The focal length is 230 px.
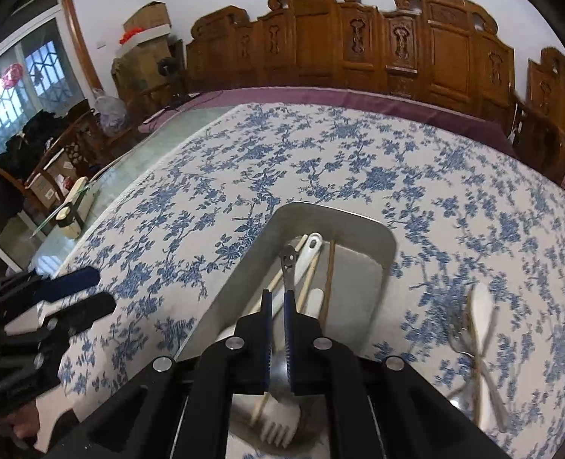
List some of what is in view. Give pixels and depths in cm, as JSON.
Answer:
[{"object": "white plastic fork", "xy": [282, 428], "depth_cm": 13.4}, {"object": "long grey metal tray", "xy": [354, 221], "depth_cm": 21.6}]

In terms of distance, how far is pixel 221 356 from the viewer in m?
0.068

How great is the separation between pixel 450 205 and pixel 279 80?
124.0 centimetres

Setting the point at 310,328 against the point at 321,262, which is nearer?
the point at 310,328

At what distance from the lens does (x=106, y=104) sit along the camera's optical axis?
3.774ft

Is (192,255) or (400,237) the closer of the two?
(400,237)

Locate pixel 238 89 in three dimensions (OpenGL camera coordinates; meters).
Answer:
(-0.278, 0.923, -1.302)

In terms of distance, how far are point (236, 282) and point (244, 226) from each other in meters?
0.113

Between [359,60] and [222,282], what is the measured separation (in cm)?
118.4

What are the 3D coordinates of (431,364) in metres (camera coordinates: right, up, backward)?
(0.137, -0.120, -0.152)

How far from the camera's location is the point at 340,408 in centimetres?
4.7

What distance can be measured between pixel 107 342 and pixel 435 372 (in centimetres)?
37.2

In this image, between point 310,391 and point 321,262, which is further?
point 321,262

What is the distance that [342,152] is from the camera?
383 millimetres

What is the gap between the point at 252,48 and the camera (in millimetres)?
1103

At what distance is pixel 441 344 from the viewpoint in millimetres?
162

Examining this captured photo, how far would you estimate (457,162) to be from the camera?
0.330 m

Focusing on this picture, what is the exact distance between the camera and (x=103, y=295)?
110 millimetres
